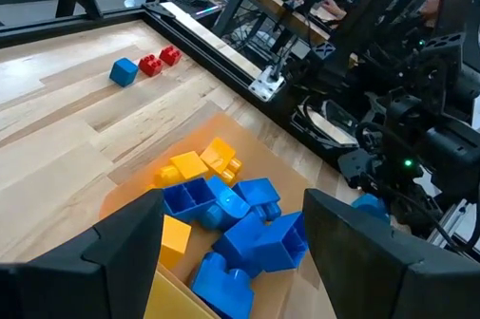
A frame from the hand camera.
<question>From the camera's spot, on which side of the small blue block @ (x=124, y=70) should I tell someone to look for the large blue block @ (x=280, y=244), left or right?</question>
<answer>right</answer>
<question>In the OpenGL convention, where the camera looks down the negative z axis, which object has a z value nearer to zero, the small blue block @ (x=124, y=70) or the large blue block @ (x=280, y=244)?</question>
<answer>the large blue block</answer>
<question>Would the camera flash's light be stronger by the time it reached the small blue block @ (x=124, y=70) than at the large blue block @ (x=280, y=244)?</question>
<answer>no</answer>
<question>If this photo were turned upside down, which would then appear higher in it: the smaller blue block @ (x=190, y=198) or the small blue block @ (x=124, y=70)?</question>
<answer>the smaller blue block</answer>
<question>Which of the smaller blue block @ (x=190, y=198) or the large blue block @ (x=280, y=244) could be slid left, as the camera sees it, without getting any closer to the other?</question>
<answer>the smaller blue block</answer>
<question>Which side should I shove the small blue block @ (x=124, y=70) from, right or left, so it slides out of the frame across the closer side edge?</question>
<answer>right</answer>
